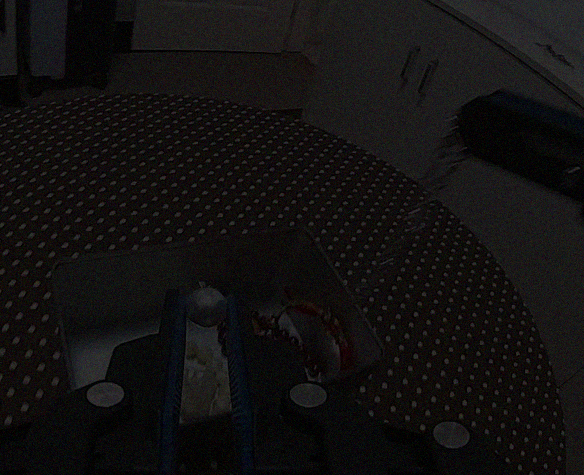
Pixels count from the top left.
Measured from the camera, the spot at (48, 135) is 0.365 metres away.
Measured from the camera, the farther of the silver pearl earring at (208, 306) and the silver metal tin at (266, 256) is the silver metal tin.
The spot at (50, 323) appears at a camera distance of 0.247 metres.
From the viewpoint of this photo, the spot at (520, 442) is 0.279 metres away.
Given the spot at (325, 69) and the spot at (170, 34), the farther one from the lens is the spot at (170, 34).
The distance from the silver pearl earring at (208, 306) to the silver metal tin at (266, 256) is 0.150 metres.
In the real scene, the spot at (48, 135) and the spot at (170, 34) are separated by 1.901 metres, point to point.
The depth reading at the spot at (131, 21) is 1.942 metres.
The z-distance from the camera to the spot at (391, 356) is 0.306 metres.
